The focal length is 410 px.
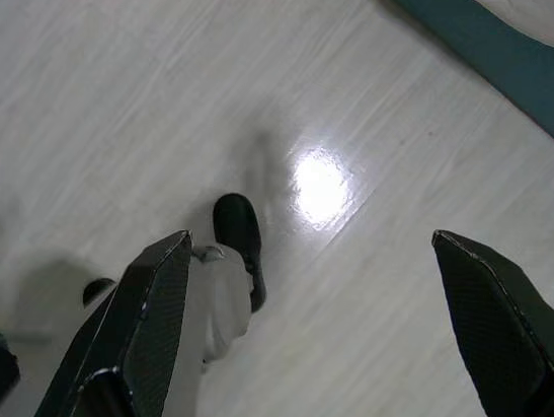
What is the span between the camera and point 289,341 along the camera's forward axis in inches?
26.57

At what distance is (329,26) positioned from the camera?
62.4cm

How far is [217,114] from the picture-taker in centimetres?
64.1

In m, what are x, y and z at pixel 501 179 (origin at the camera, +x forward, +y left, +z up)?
(0.649, -0.361, 0.048)

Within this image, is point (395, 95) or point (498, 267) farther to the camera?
point (395, 95)

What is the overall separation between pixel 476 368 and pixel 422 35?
0.645 metres

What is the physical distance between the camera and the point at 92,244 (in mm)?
664

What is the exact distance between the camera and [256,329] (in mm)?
673

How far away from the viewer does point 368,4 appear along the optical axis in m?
0.620

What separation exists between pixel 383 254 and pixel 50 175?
1.810ft

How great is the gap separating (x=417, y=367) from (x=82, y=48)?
2.452 ft

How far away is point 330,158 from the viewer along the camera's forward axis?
0.645m

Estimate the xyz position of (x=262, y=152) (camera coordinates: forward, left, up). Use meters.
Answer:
(0.645, 0.022, 0.089)

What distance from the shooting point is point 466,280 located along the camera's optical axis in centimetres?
9.4

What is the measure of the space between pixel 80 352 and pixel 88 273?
661 millimetres

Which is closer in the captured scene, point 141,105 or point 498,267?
point 498,267

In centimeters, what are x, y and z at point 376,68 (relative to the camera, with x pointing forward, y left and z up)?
(63.0, -15.6, 22.0)

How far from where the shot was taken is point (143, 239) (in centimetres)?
66.1

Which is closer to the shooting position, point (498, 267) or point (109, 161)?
point (498, 267)

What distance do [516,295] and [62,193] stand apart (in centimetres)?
70.1

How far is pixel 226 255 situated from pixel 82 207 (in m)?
0.408
